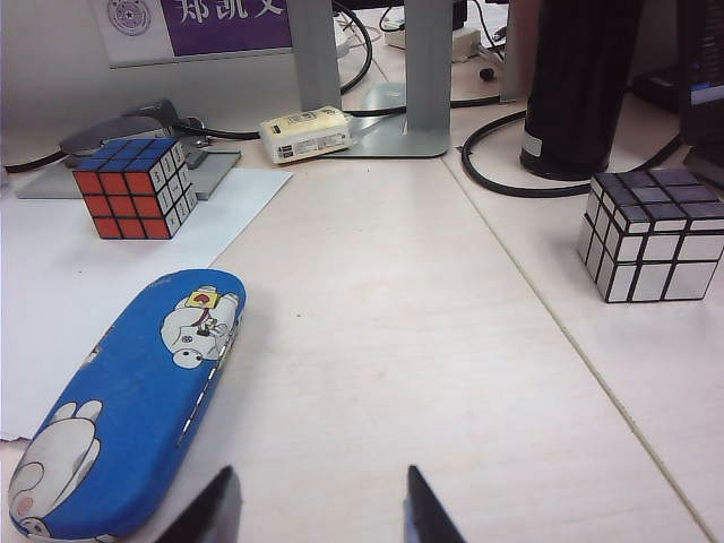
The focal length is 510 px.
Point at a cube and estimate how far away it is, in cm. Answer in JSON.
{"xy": [137, 187], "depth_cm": 37.3}
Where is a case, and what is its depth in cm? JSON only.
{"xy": [94, 474], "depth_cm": 20.0}
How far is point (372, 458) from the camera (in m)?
0.23
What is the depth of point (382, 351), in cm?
28.8
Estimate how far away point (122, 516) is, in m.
0.20
